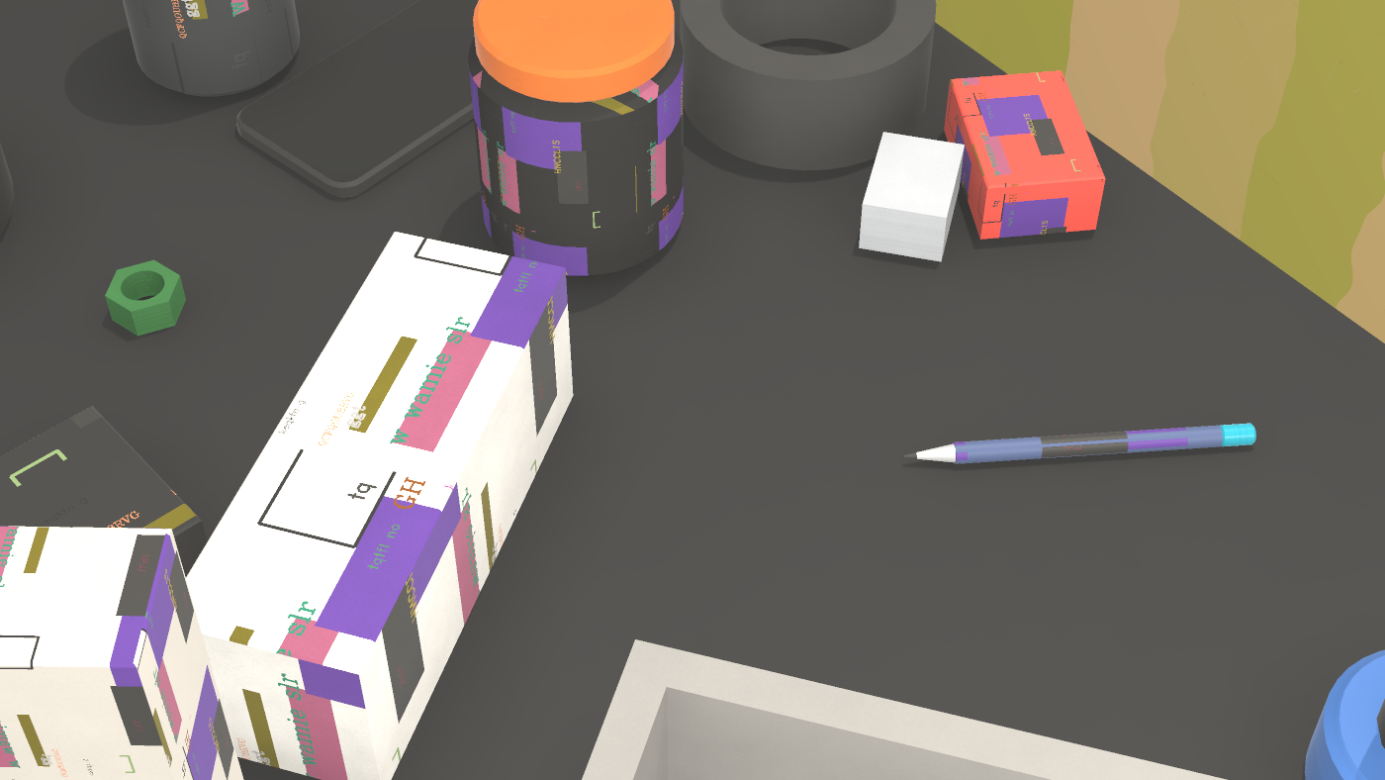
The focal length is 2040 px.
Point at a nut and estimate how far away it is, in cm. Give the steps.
Location: (141, 286)
Endpoints: (109, 307), (182, 287)
Apparent span = sqrt((182 - 109)^2 + (307 - 287)^2) = 76 px
Physical span: about 2.9 cm
Depth = focal length * physical span / apparent span = 2040 * 2.9 / 76 = 77.8 cm
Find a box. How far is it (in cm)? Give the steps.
Location: (382, 507)
Endpoints: (250, 759), (490, 253)
Apparent span = sqrt((490 - 250)^2 + (759 - 253)^2) = 560 px
Physical span: about 19.6 cm
Depth = focal length * physical span / apparent span = 2040 * 19.6 / 560 = 71.4 cm
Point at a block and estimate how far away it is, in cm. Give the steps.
Location: (911, 196)
Endpoints: (901, 255), (920, 137)
Apparent span = sqrt((920 - 901)^2 + (255 - 137)^2) = 120 px
Physical span: about 5.2 cm
Depth = focal length * physical span / apparent span = 2040 * 5.2 / 120 = 88.4 cm
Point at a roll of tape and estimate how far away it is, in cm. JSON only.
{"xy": [805, 91], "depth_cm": 83.9}
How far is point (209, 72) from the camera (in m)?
0.887
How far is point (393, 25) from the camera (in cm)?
92.7
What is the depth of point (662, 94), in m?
0.772
